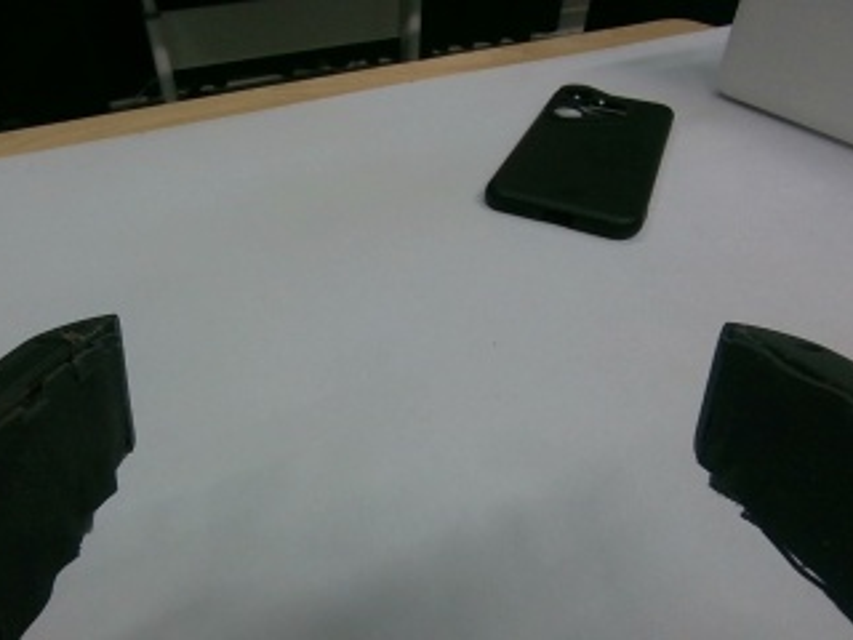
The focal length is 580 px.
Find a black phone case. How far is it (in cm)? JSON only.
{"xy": [585, 161], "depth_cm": 31.4}
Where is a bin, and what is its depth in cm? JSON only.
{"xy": [830, 68], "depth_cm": 34.1}
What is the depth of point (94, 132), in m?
0.420
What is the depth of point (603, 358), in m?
0.217
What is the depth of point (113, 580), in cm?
15.6
